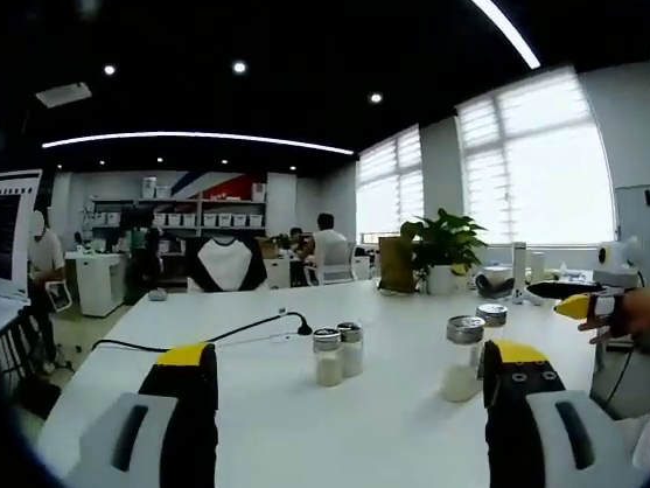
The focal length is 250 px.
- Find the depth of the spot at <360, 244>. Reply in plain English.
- The depth is 449.1 centimetres.
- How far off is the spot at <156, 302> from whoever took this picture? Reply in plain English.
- 74.8 centimetres or so.
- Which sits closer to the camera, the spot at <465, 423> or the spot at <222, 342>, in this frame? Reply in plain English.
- The spot at <465, 423>, it seems.
